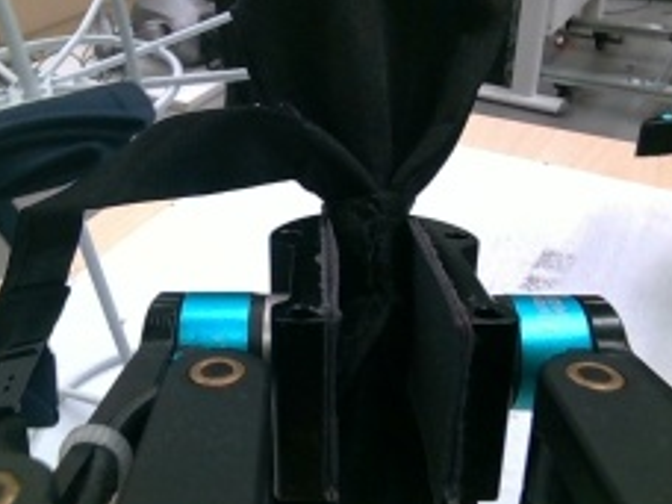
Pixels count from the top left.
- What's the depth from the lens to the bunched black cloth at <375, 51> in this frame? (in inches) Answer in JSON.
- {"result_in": 3.4}
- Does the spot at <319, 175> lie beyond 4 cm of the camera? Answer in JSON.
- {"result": true}
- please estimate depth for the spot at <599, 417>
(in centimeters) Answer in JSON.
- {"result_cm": 6.4}
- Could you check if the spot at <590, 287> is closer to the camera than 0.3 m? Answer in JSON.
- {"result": false}
